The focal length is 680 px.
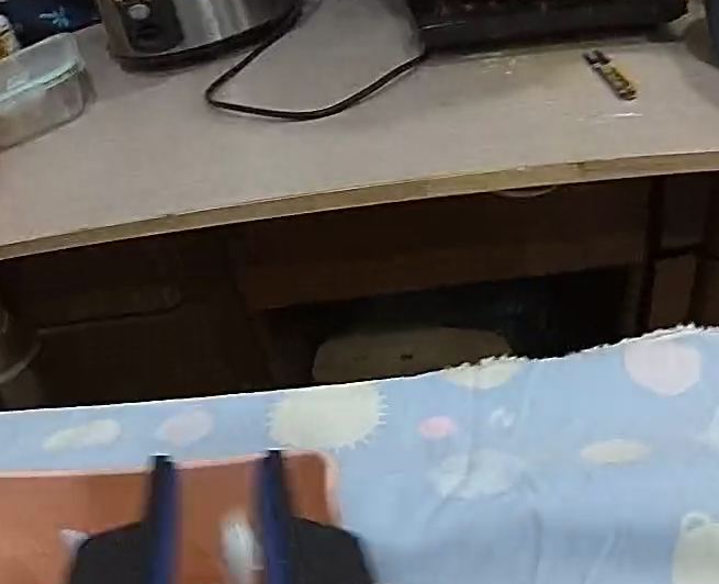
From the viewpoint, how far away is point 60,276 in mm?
702

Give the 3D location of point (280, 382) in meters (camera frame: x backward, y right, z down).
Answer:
(-0.829, -0.096, 0.111)

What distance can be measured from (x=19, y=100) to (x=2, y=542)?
591 mm

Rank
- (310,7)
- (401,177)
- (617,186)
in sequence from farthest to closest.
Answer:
(310,7) → (617,186) → (401,177)

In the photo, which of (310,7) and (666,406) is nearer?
(666,406)

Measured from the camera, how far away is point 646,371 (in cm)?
35.9

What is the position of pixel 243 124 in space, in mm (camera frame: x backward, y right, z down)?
(-597, -102, -152)

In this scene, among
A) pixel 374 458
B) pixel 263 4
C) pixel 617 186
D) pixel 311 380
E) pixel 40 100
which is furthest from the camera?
pixel 311 380

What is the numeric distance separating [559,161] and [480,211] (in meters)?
0.152

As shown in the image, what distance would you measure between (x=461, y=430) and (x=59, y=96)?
583 mm

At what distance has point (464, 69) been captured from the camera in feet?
1.994

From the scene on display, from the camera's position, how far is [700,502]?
253 mm

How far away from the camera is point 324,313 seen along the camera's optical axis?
103.7cm

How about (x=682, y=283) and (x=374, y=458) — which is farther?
(x=682, y=283)

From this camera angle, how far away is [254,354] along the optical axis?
785 mm

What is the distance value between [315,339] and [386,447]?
0.676 meters

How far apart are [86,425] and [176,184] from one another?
0.739 feet

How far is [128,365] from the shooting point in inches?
30.96

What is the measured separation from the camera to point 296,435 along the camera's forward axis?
1.192ft

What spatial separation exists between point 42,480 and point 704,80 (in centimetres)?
59.2

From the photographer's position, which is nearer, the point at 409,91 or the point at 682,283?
the point at 409,91

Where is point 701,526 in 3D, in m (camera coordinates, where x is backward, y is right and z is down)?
(-0.248, 0.148, 0.094)

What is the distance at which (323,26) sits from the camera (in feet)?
2.525
